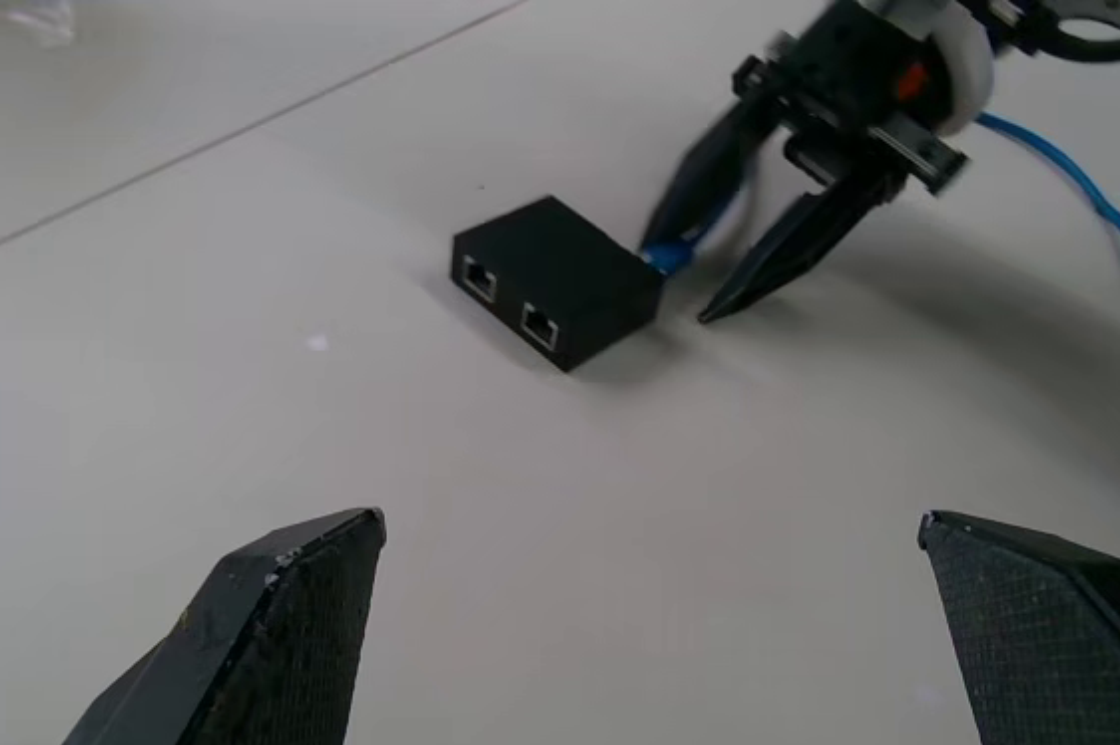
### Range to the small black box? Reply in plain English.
It's 23.9 centimeters away.

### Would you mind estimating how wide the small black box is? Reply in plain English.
Roughly 5.6 centimeters.

